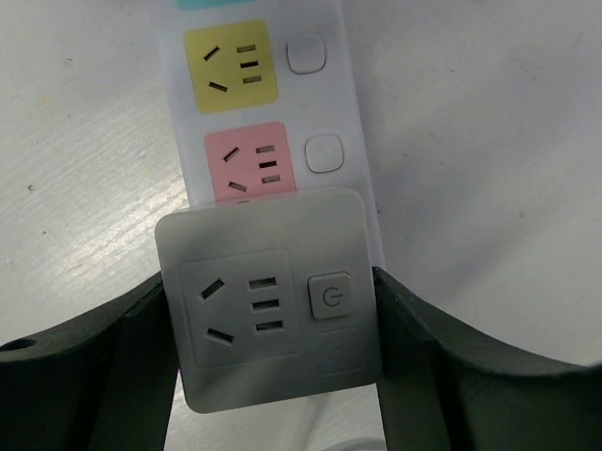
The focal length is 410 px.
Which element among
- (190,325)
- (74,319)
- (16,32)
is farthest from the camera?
(16,32)

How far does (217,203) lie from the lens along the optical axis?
0.417 ft

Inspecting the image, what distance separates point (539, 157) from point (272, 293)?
0.547 ft

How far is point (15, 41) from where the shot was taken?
191 millimetres

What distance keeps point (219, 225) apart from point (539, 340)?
19.0cm

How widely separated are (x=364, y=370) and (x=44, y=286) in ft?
0.557

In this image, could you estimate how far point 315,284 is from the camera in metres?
0.113

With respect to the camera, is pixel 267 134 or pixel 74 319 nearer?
pixel 74 319

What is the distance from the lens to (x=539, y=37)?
0.657ft

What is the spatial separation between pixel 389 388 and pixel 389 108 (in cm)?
13.6

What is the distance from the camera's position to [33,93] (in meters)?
0.193

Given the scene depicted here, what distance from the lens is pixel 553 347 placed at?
21.4cm

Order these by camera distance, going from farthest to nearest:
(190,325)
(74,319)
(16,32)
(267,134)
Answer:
(16,32) > (267,134) > (190,325) > (74,319)

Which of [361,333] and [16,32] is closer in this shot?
[361,333]

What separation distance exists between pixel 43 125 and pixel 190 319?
0.146m

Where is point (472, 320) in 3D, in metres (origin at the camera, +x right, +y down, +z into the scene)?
(0.089, 0.050, 0.211)

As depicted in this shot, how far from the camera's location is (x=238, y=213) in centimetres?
11.2

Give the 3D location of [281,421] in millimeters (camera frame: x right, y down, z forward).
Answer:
(-10, 103, 212)

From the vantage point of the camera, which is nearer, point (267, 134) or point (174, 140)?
point (267, 134)

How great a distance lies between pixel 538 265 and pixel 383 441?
12.3 cm

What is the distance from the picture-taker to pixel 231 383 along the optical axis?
116mm

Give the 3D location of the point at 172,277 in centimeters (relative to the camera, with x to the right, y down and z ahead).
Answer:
(-3.6, 1.4, 11.3)

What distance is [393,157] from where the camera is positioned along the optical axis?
0.203m
